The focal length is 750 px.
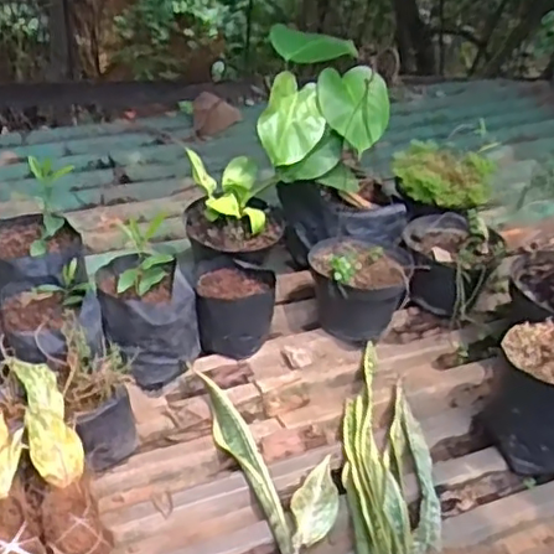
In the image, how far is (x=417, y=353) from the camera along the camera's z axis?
4.122 ft

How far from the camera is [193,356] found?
1.15 meters

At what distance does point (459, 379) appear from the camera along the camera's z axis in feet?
3.98

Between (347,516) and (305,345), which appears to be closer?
(347,516)

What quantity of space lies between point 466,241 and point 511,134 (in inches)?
30.56

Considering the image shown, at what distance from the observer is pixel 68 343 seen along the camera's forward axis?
1.00 meters

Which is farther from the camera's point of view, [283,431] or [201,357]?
[201,357]

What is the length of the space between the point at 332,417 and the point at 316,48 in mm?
628

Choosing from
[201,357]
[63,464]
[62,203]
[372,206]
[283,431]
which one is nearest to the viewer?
[63,464]

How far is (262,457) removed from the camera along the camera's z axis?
40.08 inches

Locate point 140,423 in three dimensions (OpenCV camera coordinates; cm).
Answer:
(-20.1, 21.5, 108.3)

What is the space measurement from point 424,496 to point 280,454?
0.21m

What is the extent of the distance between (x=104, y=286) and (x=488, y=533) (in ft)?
2.08

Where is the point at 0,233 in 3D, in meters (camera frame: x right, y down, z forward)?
(-0.447, -0.071, 1.190)

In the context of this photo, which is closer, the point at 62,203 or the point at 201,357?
the point at 201,357

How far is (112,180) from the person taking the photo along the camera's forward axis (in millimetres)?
1642

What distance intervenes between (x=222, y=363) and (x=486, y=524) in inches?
17.86

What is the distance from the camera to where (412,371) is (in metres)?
1.23

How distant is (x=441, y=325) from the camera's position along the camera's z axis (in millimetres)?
1296

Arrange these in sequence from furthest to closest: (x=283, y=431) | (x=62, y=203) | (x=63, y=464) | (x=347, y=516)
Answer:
1. (x=62, y=203)
2. (x=283, y=431)
3. (x=347, y=516)
4. (x=63, y=464)

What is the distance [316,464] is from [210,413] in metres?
0.18

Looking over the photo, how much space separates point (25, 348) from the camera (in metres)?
1.01

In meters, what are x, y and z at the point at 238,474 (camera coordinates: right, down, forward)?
(-0.053, 0.273, 1.024)
